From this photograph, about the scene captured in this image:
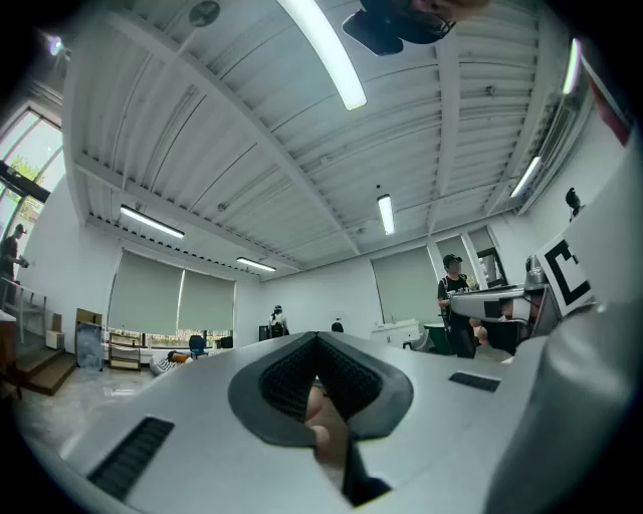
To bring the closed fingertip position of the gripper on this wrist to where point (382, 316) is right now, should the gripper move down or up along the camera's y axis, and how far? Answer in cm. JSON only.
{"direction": "down", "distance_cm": 141.2}

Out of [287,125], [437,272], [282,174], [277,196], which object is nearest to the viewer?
[287,125]

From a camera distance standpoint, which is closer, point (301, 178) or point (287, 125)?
point (287, 125)

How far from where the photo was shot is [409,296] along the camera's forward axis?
131.92 inches

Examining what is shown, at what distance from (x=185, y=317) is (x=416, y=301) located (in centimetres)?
587.3

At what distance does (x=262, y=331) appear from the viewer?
172.93 inches

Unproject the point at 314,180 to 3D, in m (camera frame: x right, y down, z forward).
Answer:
(-0.049, -1.044, 1.898)

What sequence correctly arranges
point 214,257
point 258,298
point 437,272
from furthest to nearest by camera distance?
point 258,298
point 214,257
point 437,272

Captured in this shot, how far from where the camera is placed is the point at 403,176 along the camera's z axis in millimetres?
1879

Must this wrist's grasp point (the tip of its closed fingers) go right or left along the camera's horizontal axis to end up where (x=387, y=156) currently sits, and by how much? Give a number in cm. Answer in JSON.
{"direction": "right", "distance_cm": 85.2}

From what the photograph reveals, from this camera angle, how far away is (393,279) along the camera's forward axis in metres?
3.651

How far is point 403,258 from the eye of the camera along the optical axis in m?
3.683

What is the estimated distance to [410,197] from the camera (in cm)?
229.8

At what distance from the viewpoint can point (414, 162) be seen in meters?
1.646

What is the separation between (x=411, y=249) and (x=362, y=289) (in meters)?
1.704

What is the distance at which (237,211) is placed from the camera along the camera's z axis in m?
2.244

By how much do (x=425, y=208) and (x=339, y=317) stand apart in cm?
326.2

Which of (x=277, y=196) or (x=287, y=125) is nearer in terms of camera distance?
(x=287, y=125)

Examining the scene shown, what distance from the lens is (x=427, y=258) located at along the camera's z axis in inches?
133.36

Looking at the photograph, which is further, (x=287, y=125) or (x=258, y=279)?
(x=258, y=279)

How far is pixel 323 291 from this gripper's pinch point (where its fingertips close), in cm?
434.4

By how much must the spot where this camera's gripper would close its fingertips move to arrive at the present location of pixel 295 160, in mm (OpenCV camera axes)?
(-273, -1197, 1467)

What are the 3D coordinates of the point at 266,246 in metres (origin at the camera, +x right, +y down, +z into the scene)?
(-1.220, -0.266, 3.447)

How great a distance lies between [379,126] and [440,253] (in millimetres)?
3377

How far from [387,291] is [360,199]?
2.502 m

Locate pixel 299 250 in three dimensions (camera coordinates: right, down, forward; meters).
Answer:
(-0.480, -0.186, 3.842)

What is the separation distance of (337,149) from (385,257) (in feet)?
10.351
